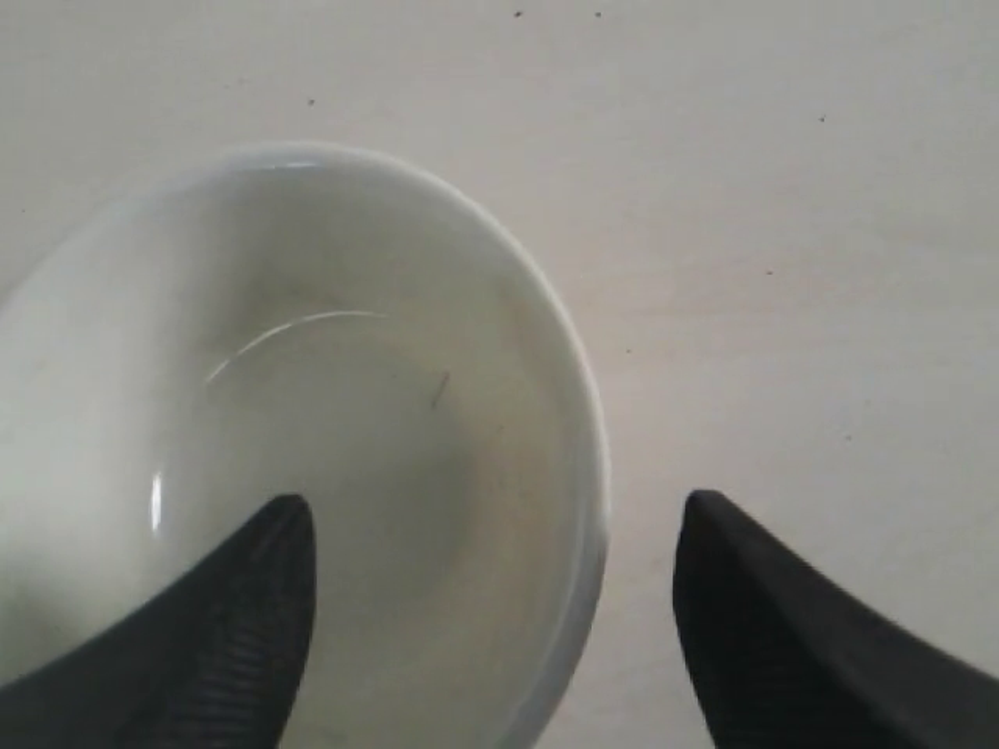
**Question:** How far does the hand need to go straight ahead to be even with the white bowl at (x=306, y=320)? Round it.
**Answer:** The white bowl at (x=306, y=320) is 7 centimeters ahead.

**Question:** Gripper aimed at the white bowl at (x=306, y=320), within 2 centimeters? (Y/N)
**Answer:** N.

